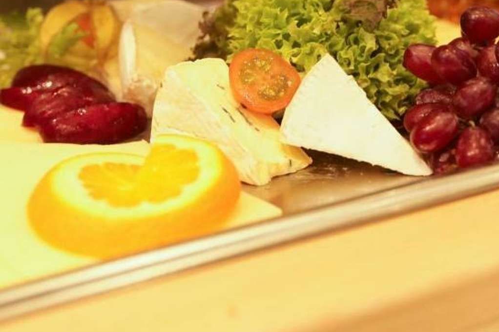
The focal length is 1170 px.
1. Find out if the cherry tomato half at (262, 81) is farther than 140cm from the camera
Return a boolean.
false
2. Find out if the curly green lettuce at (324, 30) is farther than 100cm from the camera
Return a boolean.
false
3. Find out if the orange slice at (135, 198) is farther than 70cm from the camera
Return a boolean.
false
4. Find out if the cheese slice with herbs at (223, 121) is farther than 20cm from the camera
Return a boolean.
true
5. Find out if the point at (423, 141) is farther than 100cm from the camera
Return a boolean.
false
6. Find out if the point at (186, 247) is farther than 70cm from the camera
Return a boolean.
false
